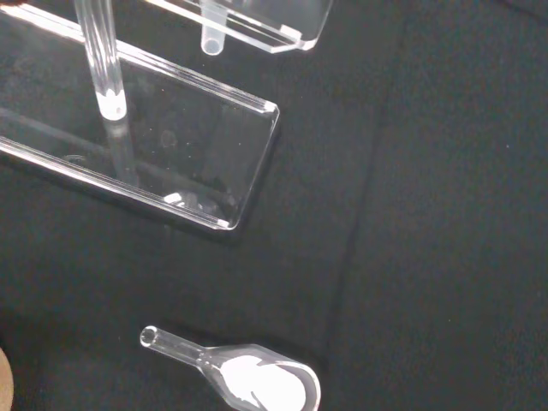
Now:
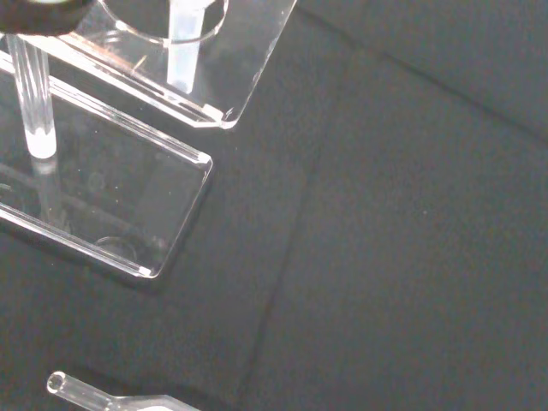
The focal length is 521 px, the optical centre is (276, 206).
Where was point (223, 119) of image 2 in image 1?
[303, 39]
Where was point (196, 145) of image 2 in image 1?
[261, 95]
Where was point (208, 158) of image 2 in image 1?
[274, 107]
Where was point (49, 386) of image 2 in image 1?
[142, 340]
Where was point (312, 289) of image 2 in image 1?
[392, 234]
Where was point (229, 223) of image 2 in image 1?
[301, 173]
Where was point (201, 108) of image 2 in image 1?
[278, 30]
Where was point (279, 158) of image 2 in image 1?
[347, 102]
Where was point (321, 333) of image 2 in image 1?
[404, 278]
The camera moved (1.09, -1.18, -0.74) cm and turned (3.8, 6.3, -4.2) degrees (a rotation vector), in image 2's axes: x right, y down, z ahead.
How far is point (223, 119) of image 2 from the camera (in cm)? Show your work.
In image 1: (303, 39)
Lens distortion: small
Corrected for the turn = (303, 39) rotated by (-3.8, -6.3, 4.2) degrees = (256, 77)
Parallax in y = 77 - 119 = -42 px
Pixels from centre = 77 - 206 = -129 px
Depth = (focal length * move down - pixels from centre * move ahead) / parallax = (521 * (-1.18) - (-129) * (-0.74)) / (-42) = (-614.78 - 95.46) / (-42) = -710.24 / (-42) = 16.9 cm
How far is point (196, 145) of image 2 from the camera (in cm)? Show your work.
In image 1: (261, 95)
Lens distortion: small
Corrected for the turn = (261, 95) rotated by (-3.8, -6.3, 4.2) degrees = (211, 127)
Parallax in y = 127 - 145 = -18 px
Pixels from centre = 127 - 206 = -79 px
Depth = (focal length * move down - pixels from centre * move ahead) / parallax = (521 * (-1.18) - (-79) * (-0.74)) / (-18) = (-614.78 - 58.46) / (-18) = -673.24 / (-18) = 37.4 cm
